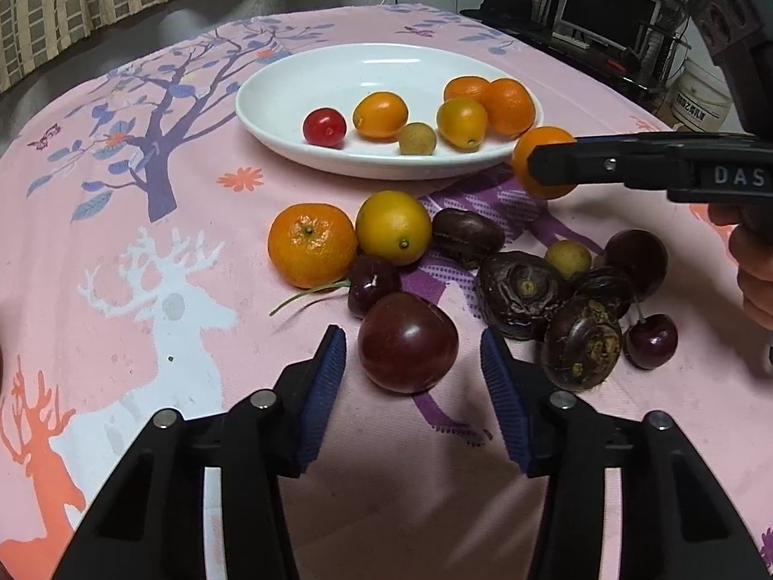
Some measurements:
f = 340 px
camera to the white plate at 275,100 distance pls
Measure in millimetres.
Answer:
269
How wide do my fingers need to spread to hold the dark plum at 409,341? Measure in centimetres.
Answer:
3.6
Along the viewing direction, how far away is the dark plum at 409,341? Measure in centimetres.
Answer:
11.4
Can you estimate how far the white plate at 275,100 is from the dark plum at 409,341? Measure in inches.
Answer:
10.1
